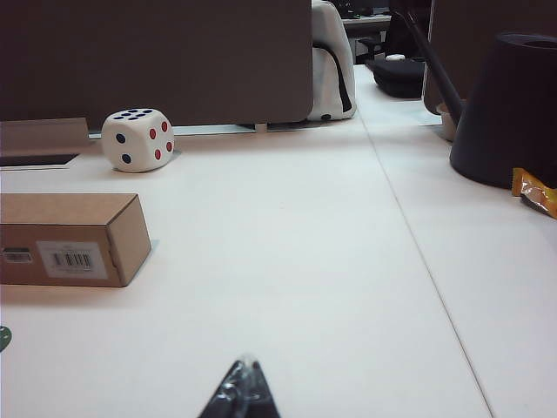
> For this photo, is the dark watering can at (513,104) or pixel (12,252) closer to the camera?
pixel (12,252)
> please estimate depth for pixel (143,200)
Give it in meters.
0.528 m
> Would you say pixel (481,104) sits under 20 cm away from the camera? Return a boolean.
false
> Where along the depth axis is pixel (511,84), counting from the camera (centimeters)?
46.4 cm
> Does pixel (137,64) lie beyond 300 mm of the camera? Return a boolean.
true
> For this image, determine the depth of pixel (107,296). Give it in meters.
0.360 m
